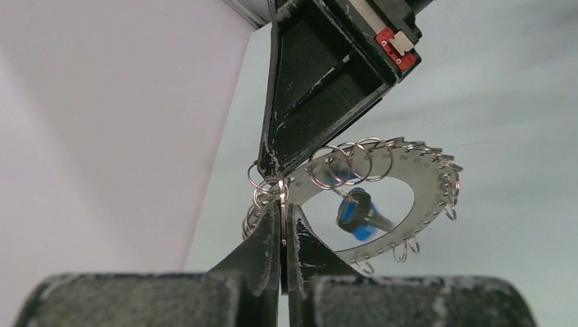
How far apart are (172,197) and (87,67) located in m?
0.30

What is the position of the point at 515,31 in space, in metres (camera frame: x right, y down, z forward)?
(0.284, -0.166, 0.438)

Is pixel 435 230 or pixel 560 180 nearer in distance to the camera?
pixel 560 180

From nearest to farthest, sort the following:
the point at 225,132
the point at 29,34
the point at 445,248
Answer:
the point at 445,248 < the point at 29,34 < the point at 225,132

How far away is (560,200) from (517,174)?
4.7 centimetres

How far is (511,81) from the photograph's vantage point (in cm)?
41.8

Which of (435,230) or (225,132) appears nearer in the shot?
(435,230)

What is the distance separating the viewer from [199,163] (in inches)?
31.61

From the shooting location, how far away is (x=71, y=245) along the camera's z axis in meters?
0.60

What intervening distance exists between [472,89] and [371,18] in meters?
0.36

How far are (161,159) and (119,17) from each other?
0.979ft

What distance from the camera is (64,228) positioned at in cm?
59.7

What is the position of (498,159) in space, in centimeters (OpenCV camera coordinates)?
(23.6, -0.4, 39.3)

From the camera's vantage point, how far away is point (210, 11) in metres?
0.88

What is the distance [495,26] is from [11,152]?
74.0 centimetres

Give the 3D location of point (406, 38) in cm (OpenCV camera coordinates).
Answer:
(5.0, -5.4, 15.0)

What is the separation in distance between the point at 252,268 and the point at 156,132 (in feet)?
2.35

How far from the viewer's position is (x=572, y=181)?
1.109 ft

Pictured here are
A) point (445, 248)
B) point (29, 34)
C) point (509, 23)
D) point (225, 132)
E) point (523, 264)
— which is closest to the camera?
point (523, 264)

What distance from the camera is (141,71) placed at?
0.73m

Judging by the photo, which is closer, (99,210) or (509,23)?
(509,23)

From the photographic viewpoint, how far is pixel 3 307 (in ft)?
1.73

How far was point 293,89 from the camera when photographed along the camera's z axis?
0.596ft
